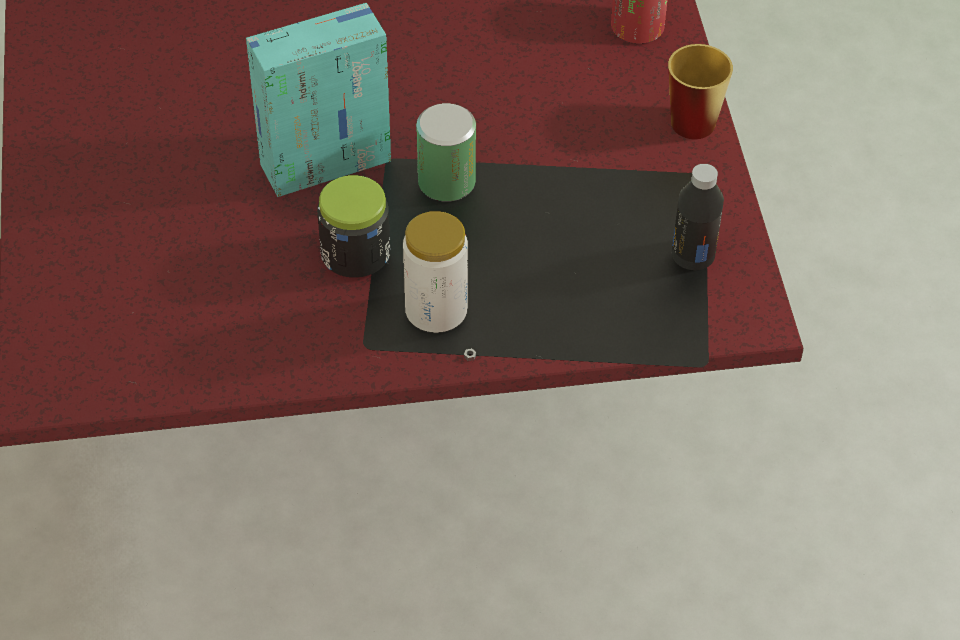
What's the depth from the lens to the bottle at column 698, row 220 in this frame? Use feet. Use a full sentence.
The bottle at column 698, row 220 is at a depth of 7.7 ft.
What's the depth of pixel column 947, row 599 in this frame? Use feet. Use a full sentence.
Pixel column 947, row 599 is at a depth of 10.0 ft.
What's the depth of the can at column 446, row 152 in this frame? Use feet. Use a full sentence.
The can at column 446, row 152 is at a depth of 7.9 ft.
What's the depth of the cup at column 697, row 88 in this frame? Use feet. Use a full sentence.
The cup at column 697, row 88 is at a depth of 8.1 ft.
